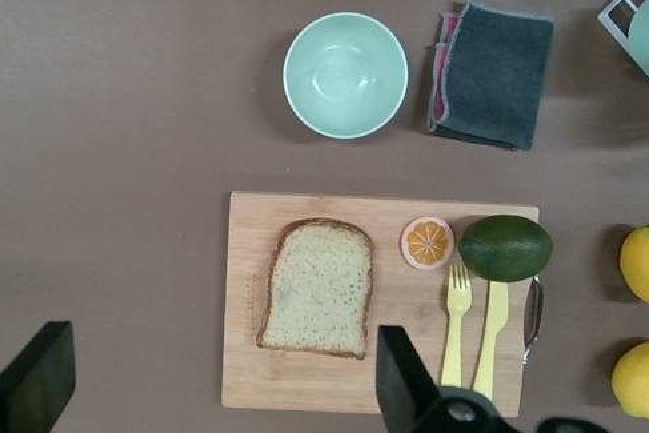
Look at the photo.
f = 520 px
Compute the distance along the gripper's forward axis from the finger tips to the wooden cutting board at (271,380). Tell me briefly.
0.370 metres more.

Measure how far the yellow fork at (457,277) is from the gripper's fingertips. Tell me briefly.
Distance is 0.442 metres.

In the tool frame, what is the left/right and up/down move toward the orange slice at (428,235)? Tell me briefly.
Go 0.186 metres to the right and 0.073 metres down.

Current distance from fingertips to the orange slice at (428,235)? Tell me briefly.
About 0.420 metres from the orange slice at (428,235).

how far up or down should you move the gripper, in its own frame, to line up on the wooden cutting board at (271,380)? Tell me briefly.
Move 0.235 metres down.

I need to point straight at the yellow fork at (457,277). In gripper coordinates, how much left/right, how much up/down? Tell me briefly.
Shift 0.218 metres to the right and 0.118 metres down.

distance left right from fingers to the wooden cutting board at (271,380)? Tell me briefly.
0.022 metres to the right or so.

